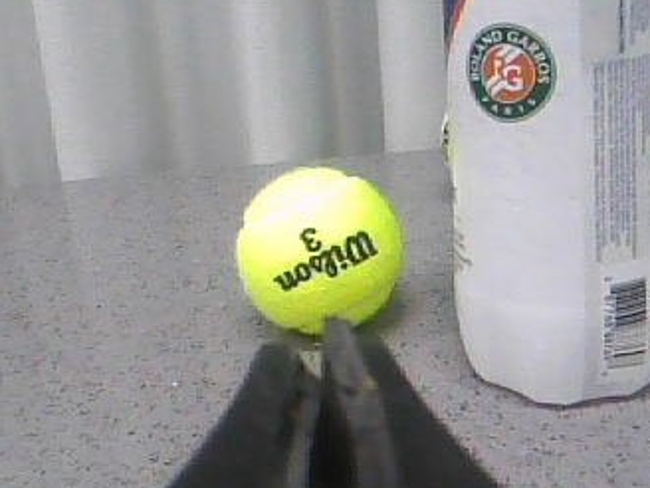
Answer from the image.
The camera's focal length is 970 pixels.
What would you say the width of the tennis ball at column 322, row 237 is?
6.6 cm.

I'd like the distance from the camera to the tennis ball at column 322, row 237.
36.9 cm.

